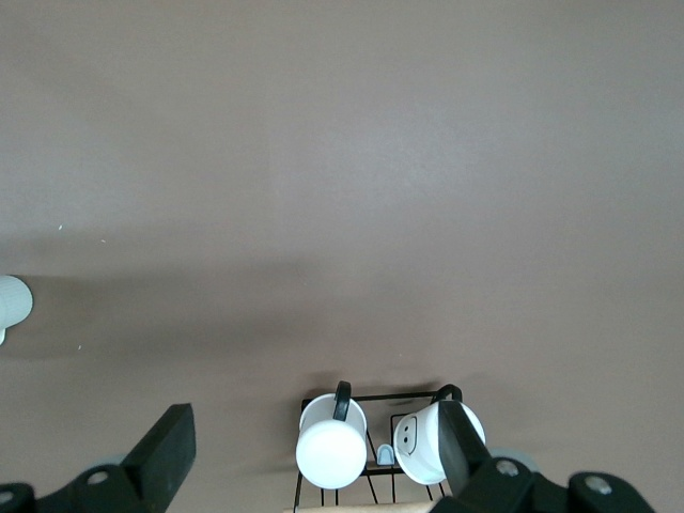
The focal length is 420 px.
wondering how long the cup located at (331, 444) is Somewhere around 4.6 inches.
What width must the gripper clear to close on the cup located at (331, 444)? The cup located at (331, 444): about 3.2 inches.
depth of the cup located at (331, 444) The camera is 19.5 inches from the cup located at (331, 444).
